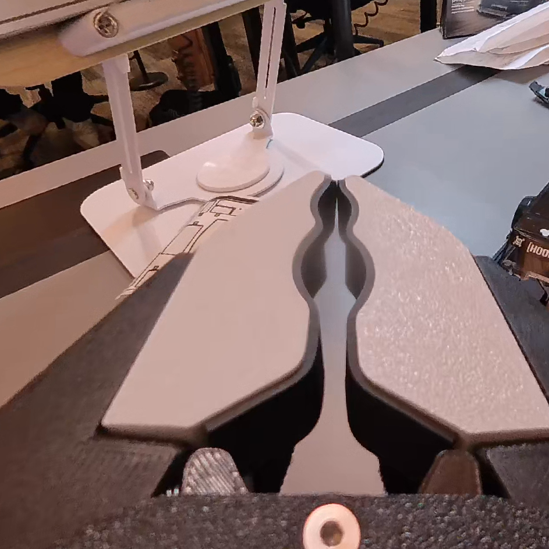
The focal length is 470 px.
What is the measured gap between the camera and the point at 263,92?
418mm

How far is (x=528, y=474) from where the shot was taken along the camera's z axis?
0.192ft

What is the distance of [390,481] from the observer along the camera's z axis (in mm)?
198

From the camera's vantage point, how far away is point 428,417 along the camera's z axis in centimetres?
6.6

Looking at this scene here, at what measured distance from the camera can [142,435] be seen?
69mm

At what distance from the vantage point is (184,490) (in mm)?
63

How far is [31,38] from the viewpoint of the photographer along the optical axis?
21.7 cm
